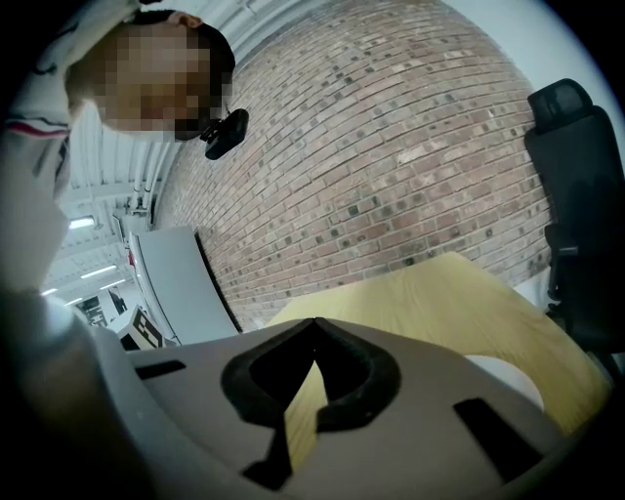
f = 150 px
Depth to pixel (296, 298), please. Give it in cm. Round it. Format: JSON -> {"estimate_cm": 60}
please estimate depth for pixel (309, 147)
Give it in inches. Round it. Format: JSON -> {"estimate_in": 25}
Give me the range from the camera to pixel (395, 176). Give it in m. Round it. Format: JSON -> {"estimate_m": 0.52}
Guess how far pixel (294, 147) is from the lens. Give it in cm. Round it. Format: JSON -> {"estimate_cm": 65}
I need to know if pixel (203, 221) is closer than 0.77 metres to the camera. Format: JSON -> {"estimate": false}
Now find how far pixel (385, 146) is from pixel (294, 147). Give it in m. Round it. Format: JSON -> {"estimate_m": 0.43}
